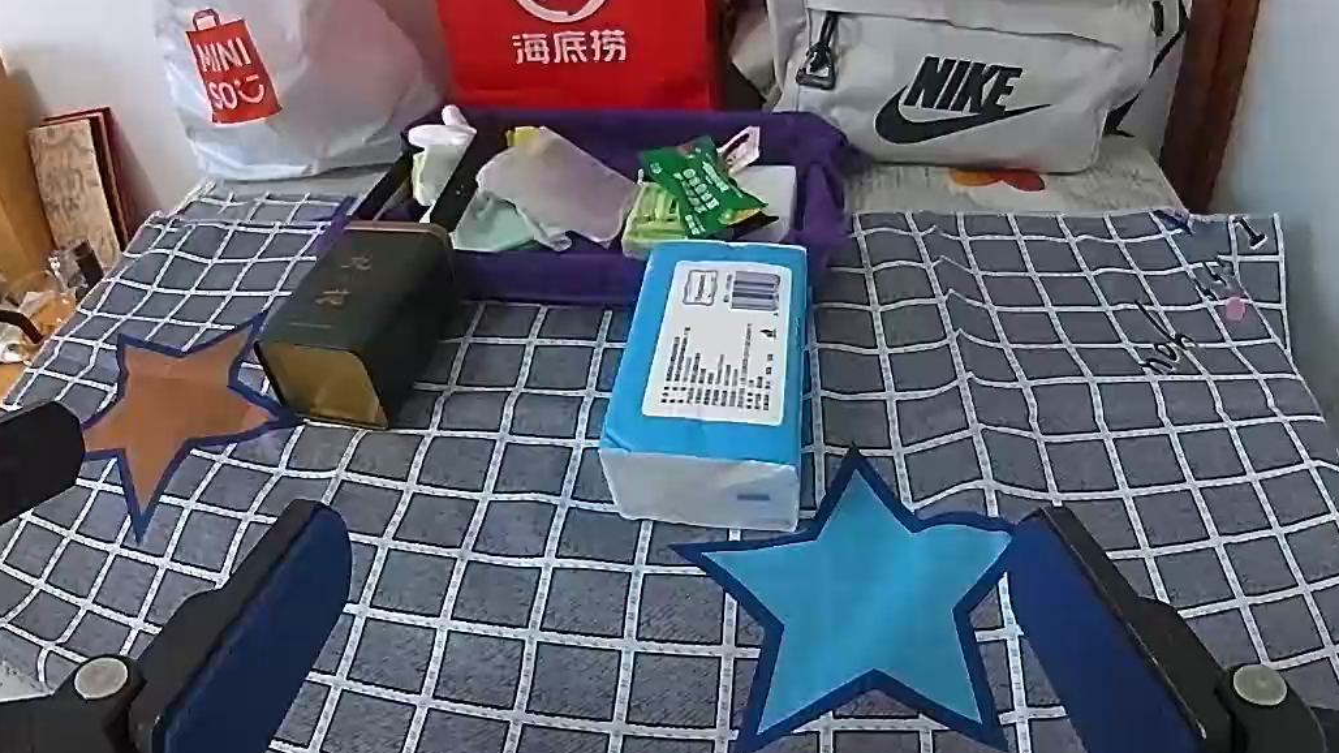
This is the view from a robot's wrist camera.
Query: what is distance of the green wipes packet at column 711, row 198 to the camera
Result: about 21.3 inches
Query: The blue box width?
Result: about 3.5 inches
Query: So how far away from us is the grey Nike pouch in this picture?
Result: about 22.9 inches
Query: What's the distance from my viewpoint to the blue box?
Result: about 14.2 inches
